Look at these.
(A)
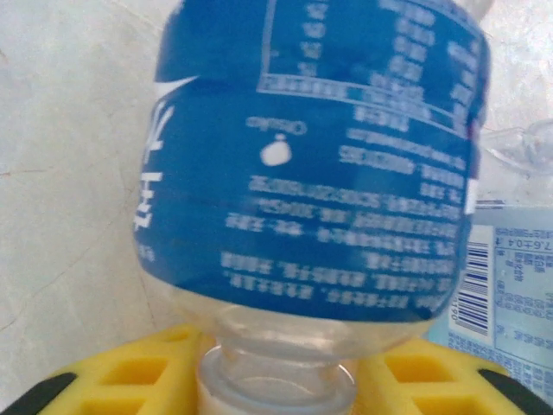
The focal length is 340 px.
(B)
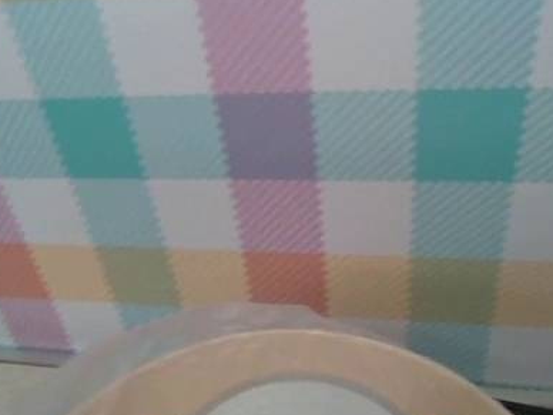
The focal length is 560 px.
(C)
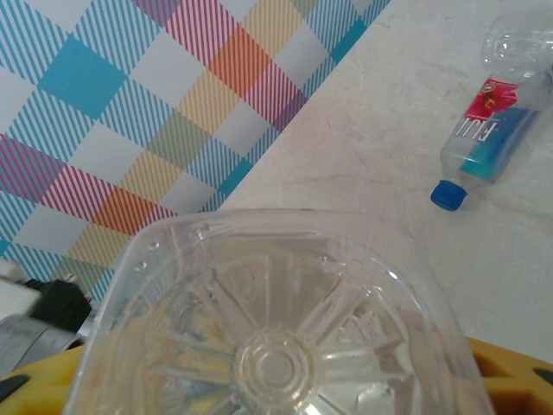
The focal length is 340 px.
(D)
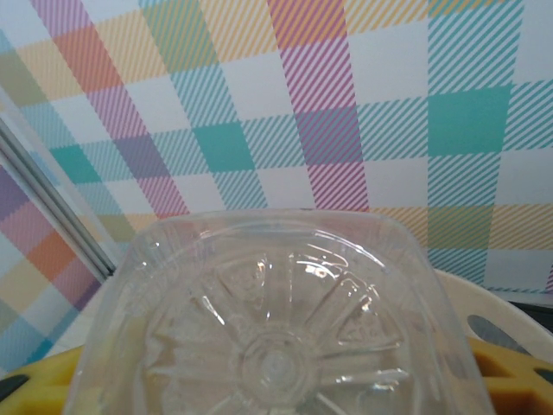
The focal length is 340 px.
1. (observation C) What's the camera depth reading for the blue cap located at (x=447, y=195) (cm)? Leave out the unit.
35.4
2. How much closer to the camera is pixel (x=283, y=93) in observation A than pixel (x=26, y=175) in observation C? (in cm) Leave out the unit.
46.9
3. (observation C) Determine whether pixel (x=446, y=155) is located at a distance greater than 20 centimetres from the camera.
Yep.
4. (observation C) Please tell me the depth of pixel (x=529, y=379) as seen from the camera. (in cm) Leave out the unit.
5.9
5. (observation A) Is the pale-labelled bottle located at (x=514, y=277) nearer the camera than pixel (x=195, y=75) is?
Nope.
